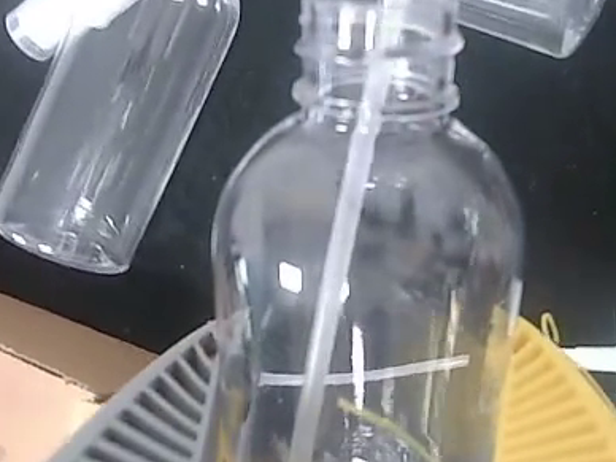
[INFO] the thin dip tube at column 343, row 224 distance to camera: 12 centimetres.
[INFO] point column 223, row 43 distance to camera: 22 centimetres.
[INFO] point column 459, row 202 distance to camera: 12 centimetres.
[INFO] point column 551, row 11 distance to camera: 17 centimetres.
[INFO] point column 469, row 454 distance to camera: 13 centimetres.
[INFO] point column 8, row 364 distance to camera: 28 centimetres.
